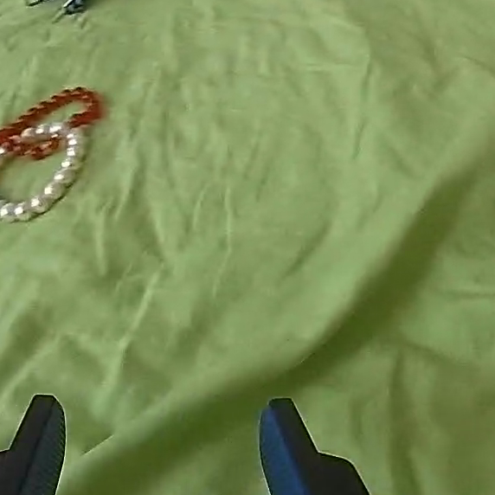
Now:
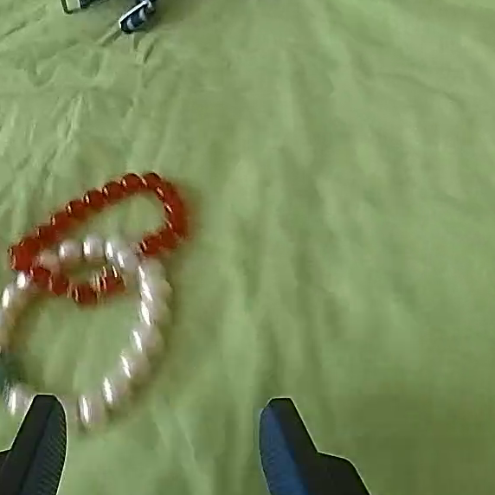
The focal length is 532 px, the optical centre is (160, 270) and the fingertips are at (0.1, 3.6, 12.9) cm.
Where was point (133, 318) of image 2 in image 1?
[64, 156]
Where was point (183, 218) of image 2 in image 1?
[97, 108]
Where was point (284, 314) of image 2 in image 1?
[150, 141]
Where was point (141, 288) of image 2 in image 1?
[69, 142]
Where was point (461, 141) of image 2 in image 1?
[275, 46]
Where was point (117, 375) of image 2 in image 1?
[53, 182]
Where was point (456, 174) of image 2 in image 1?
[267, 64]
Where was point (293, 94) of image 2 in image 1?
[172, 36]
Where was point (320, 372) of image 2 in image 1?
[169, 167]
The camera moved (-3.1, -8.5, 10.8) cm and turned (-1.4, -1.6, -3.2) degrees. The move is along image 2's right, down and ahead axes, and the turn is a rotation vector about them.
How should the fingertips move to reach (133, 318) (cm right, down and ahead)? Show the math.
In image 1: (64, 156)
Lens distortion: small
With the camera's turn undone = (64, 156) rotated by (1.4, 1.6, 3.2) degrees = (86, 138)
Disparity in y = 138 − 318 = -180 px
Pixels from centre = 138 − 270 = -132 px
Depth = (focal length × move down − pixels from centre × move ahead) ÷ disparity = (532 × (-8.5) − (-132) × 10.8) ÷ (-180) = (-4522 − (-1425.6)) ÷ (-180) = -3096.4 ÷ (-180) = 17.2 cm
Right of the camera = (x − centre x) × depth ÷ focal length = (133 − 160) × 17.2 ÷ 532 = -0.9 cm
Down from the camera = (y − centre y) × depth ÷ focal length = (318 − 270) × 17.2 ÷ 532 = 1.6 cm
Offset = (right, down, depth) − fingertips = (-0.9, 1.6, 17.2) − (0.1, 3.6, 12.9) = (-1.0, -2.0, 4.3) cm
Between the fingers? no
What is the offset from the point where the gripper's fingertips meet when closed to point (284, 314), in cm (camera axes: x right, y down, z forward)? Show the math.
In image 1: (150, 141)
Lens distortion: small
With the camera's turn undone = (150, 141) rotated by (1.4, 1.6, 3.2) degrees = (172, 127)
Disparity in y = 127 − 314 = -187 px
Pixels from centre = 127 − 270 = -143 px
Depth = (focal length × move down − pixels from centre × move ahead) ÷ disparity = (532 × (-8.5) − (-143) × 10.8) ÷ (-187) = (-4522 − (-1544.4)) ÷ (-187) = -2977.6 ÷ (-187) = 15.9 cm
Right of the camera = (x − centre x) × depth ÷ focal length = (284 − 160) × 15.9 ÷ 532 = 3.7 cm
Down from the camera = (y − centre y) × depth ÷ focal length = (314 − 270) × 15.9 ÷ 532 = 1.3 cm
Offset = (right, down, depth) − fingertips = (3.7, 1.3, 15.9) − (0.1, 3.6, 12.9) = (3.6, -2.3, 3.0) cm
Between the fingers? no
